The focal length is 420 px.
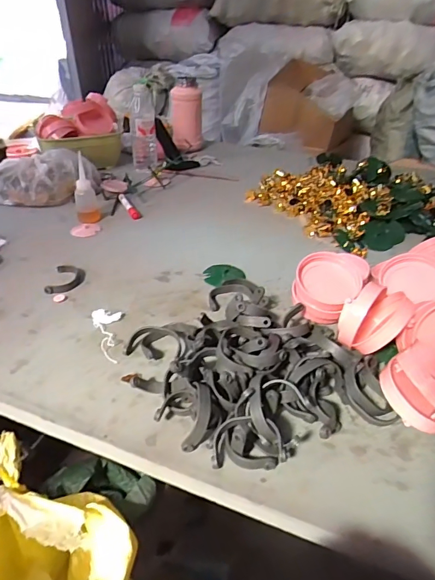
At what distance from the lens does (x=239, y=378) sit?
19.91 inches

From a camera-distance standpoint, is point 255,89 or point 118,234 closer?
point 118,234

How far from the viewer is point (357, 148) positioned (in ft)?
8.410

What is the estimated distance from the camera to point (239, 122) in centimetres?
264.3

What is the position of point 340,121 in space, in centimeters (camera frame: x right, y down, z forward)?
(67.4, -92.1, 231.6)

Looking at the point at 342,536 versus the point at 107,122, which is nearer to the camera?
the point at 342,536

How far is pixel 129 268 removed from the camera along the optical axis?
0.794m

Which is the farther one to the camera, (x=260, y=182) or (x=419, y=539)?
(x=260, y=182)

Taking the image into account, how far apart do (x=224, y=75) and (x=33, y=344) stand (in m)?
2.323

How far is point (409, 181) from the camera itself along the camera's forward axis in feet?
3.605

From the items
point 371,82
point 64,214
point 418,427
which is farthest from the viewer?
point 371,82

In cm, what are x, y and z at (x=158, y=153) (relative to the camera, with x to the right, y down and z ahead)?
(-16.6, -38.1, 118.3)

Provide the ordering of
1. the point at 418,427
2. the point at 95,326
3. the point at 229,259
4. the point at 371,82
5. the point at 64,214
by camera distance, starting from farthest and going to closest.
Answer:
the point at 371,82, the point at 64,214, the point at 229,259, the point at 95,326, the point at 418,427

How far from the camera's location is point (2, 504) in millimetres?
562

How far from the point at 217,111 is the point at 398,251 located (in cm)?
212.3

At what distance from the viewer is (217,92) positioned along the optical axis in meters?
2.599

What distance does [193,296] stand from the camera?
717 millimetres

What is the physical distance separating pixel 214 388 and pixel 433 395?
0.796ft

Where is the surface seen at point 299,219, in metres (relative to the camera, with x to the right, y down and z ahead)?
(0.185, -0.159, 0.960)

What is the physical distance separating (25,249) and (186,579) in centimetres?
85.5

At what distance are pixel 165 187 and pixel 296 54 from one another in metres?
1.937

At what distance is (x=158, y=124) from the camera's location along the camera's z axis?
115.3 centimetres

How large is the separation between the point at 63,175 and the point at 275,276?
0.587 meters
